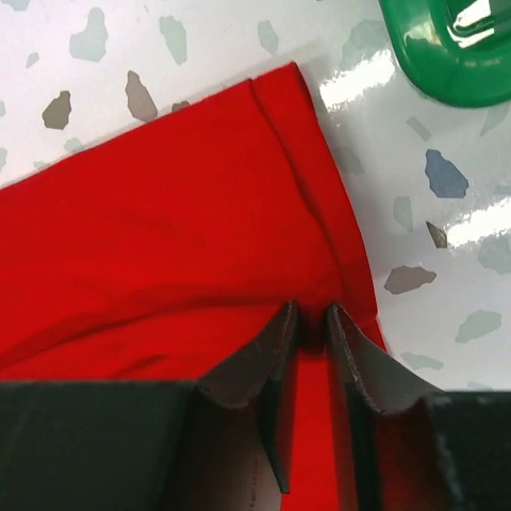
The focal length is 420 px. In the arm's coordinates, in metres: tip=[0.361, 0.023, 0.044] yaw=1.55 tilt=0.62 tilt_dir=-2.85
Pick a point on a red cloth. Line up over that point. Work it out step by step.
Red cloth: at (134, 261)
Where the gripper would land: (326, 285)
Gap right in the picture ~ -0.089 m
Gap up in the picture ~ 0.005 m
Picture right, in the arm's axes = (cos(yaw), sin(yaw)) = (cos(1.55), sin(1.55)) = (0.021, 1.000)
Picture up, in the arm's axes = (-sin(yaw), cos(yaw)) = (-1.000, 0.021)
Move = gap right * picture right + gap up * picture up = -0.089 * (0.021, 1.000) + 0.005 * (-1.000, 0.021) = (-0.007, -0.089) m
New position = tip + move = (0.361, 0.023) + (-0.007, -0.089) = (0.354, -0.066) m
Distance to move = sqrt((-0.007)**2 + (-0.089)**2) = 0.089 m
Lined up before the move (within 0.02 m)? 0.089 >= 0.02, so no
